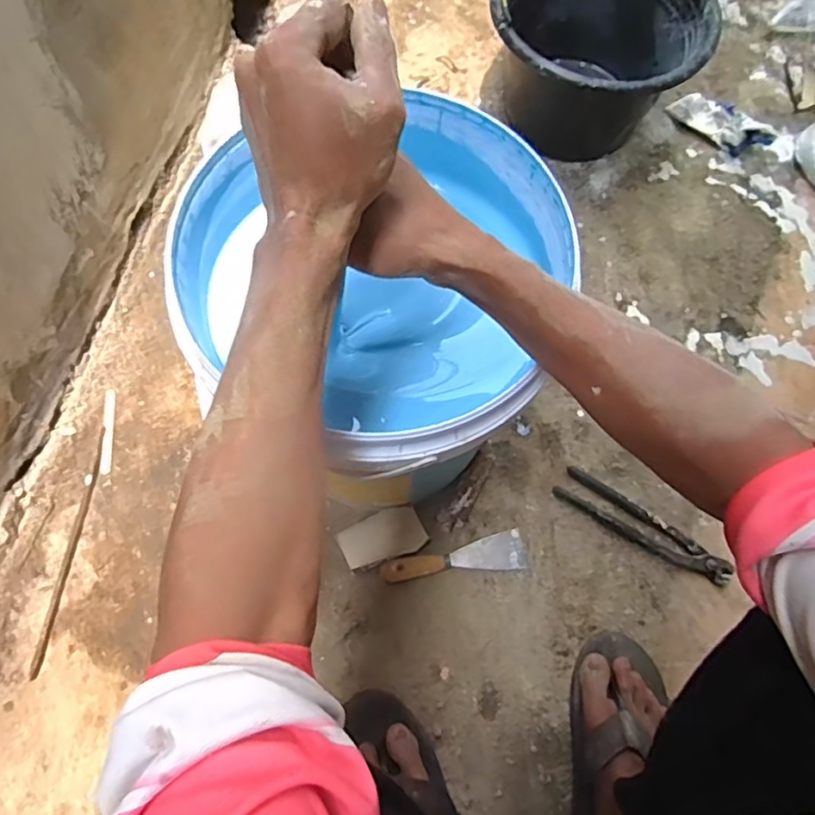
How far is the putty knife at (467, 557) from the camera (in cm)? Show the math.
Edges: (385, 582), (525, 547)
True size across the view ≈ 17.2 cm
Size in pixels = √((525 - 385)² + (582 - 547)²) = 144 px
Focal length ≈ 600 px
Distance = focal length × true size / size in pixels = 600 × 17.2 / 144 = 71.7 cm
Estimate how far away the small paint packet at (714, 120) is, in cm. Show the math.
Edges: (681, 98), (768, 145)
True size across the view ≈ 15.6 cm
Size in pixels = √((768 - 681)² + (145 - 98)²) = 99 px
Distance = focal length × true size / size in pixels = 600 × 15.6 / 99 = 94.5 cm
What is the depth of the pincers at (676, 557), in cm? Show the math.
Edges: (567, 473), (732, 576)
True size across the view ≈ 24.0 cm
Size in pixels = √((732 - 567)² + (576 - 473)²) = 195 px
Distance = focal length × true size / size in pixels = 600 × 24.0 / 195 = 73.8 cm
